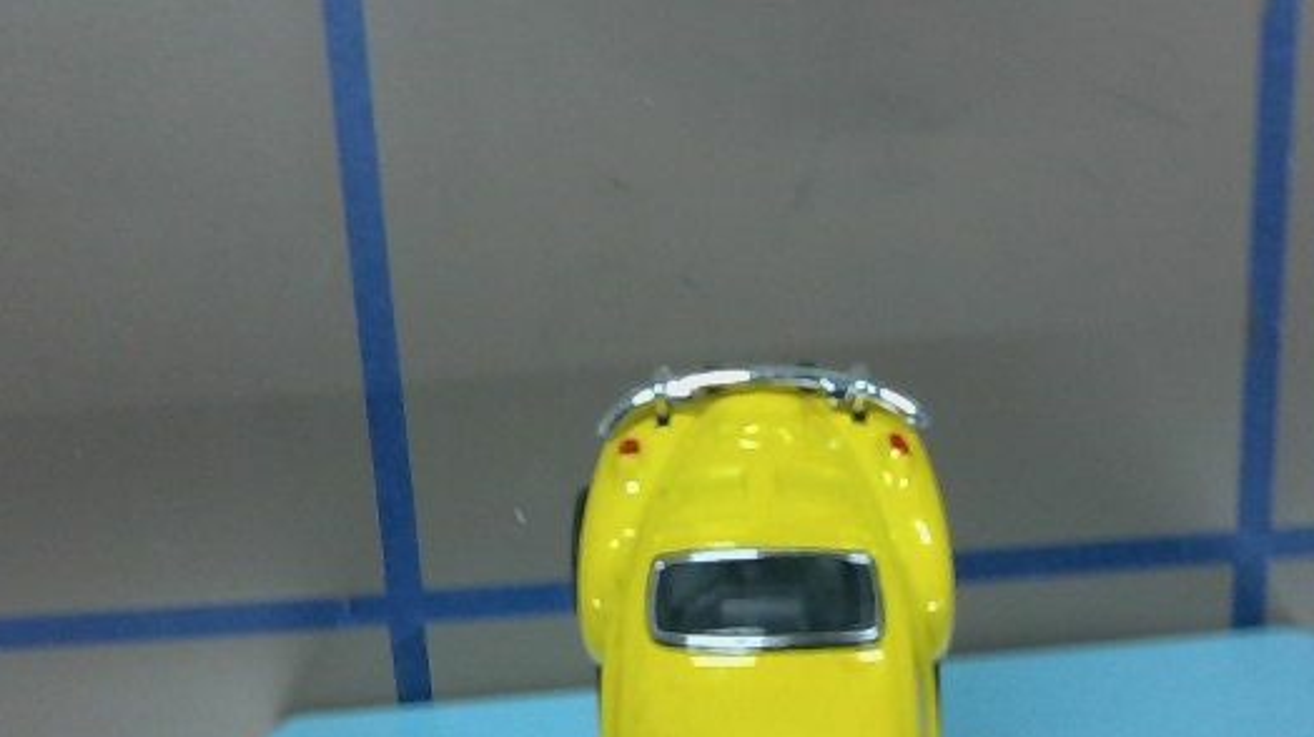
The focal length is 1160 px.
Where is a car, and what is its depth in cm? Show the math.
Location: (761, 542)
Endpoints: (600, 681), (936, 681)
Apparent size = 936 - 600 = 336 px
Real size ~ 4.1 cm
Depth = focal length * real size / apparent size = 1160 * 4.1 / 336 = 14.2 cm
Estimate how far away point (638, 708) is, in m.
0.134
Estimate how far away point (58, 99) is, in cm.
29.8
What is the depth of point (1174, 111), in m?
0.305
